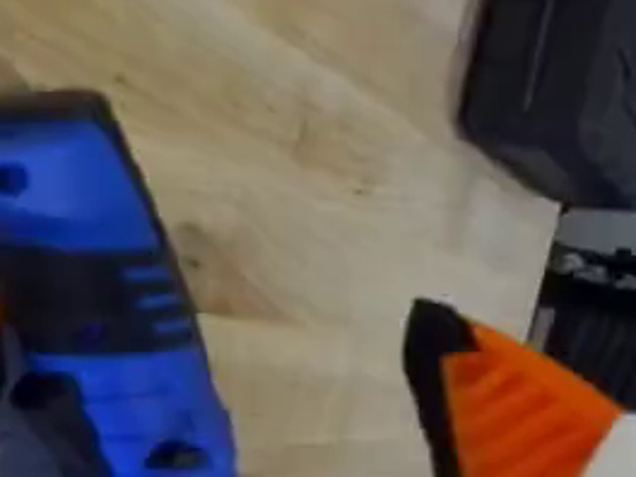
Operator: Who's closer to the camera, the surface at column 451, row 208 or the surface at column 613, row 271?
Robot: The surface at column 451, row 208
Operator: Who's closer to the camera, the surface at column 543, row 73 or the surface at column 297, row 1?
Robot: The surface at column 297, row 1
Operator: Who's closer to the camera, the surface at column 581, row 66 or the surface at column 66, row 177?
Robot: The surface at column 66, row 177
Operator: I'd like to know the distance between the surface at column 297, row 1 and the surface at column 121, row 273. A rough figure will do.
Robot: About 14 cm
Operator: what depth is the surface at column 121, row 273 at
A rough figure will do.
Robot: About 18 cm
